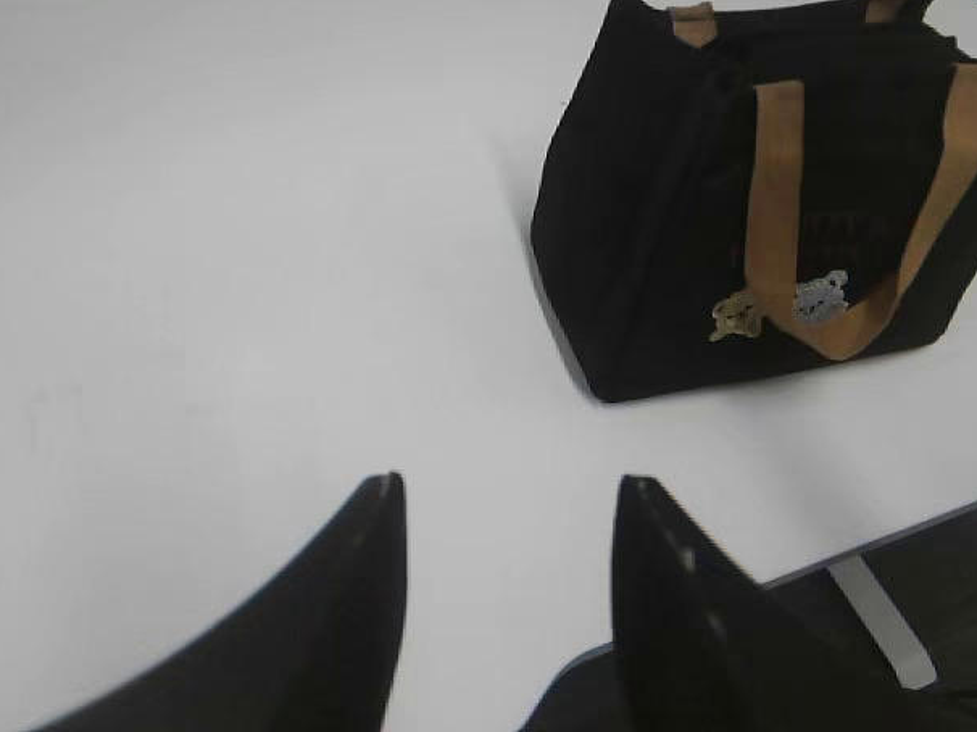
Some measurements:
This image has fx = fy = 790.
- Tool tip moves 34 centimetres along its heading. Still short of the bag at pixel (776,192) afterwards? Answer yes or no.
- no
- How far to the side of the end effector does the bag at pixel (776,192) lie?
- About 9.7 centimetres to the right.
